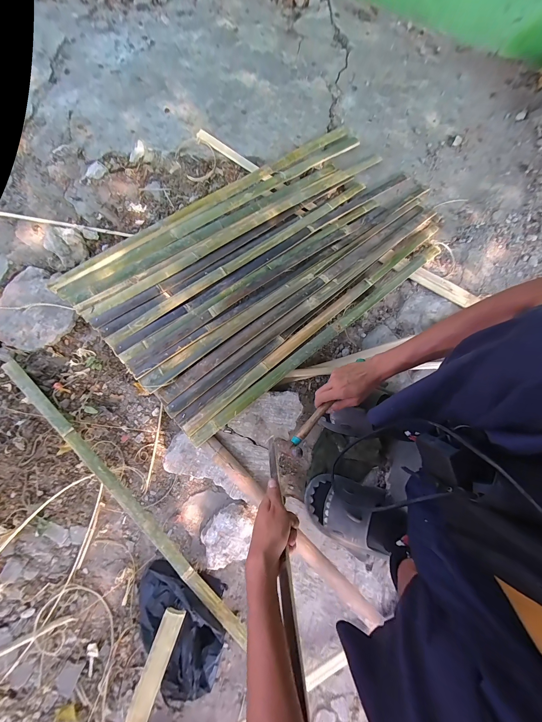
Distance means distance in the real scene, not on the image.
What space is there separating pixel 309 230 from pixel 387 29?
39.33 inches

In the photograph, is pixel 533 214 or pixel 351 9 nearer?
pixel 533 214

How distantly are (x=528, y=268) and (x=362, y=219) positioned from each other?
0.519m

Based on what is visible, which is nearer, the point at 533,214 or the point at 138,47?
the point at 533,214

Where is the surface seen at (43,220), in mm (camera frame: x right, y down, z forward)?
(-682, -421, 759)

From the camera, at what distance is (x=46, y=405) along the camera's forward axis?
0.576 m

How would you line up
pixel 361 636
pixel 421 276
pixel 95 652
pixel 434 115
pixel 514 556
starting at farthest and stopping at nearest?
pixel 434 115 → pixel 421 276 → pixel 95 652 → pixel 361 636 → pixel 514 556

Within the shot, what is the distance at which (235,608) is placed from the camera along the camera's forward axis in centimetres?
57.0

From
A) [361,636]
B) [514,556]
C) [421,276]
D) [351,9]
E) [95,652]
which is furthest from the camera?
[351,9]

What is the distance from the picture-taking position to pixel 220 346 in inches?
24.27

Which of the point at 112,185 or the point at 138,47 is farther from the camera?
the point at 138,47

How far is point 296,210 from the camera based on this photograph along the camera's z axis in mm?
778

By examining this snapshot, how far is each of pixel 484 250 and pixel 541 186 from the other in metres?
0.316

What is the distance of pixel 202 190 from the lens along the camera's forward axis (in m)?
0.823

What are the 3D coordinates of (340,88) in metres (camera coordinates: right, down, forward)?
(0.263, -1.032, 0.959)

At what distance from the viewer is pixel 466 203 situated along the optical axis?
81.6 cm

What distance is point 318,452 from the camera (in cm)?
63.9

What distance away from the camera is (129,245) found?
26.72 inches

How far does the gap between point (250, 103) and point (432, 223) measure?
77.2cm

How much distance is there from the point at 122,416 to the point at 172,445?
16.4cm

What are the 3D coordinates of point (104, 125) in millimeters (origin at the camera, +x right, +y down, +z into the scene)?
(-572, -808, 869)

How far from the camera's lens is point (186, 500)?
601 millimetres

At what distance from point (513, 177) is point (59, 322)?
1.453m
